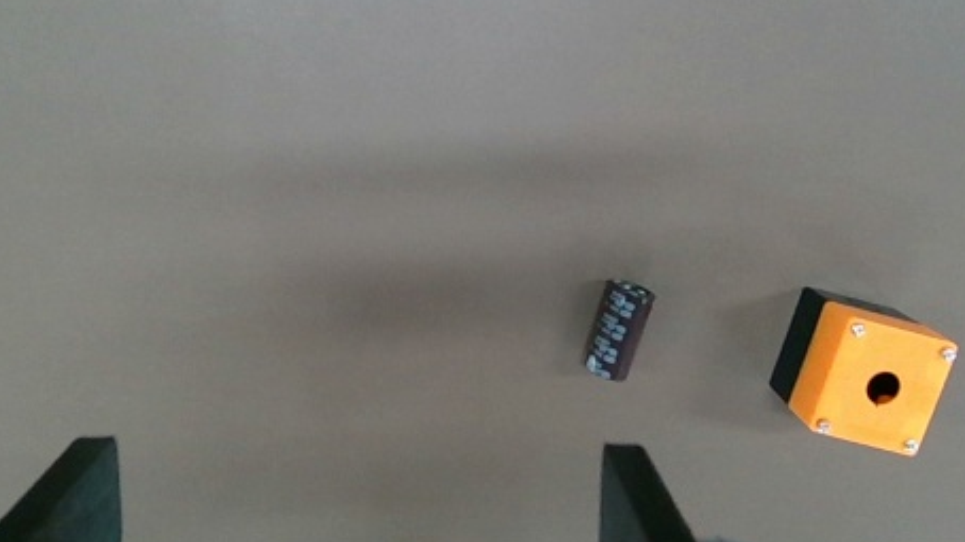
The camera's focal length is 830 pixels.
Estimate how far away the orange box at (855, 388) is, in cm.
51.5
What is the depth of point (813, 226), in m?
0.550
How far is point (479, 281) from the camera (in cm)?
55.7
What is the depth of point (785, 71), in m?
0.532
